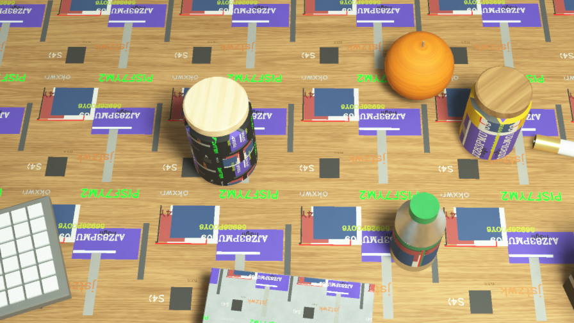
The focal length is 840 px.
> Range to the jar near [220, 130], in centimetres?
89.0cm
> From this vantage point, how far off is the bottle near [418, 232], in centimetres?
86.5cm
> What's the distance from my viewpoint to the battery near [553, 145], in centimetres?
99.5cm
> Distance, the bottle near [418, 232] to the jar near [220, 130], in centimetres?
23.3cm
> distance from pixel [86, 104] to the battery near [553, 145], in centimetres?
57.6cm
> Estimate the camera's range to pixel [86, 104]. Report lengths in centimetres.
106.2cm
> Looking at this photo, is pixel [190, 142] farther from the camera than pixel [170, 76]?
Nope
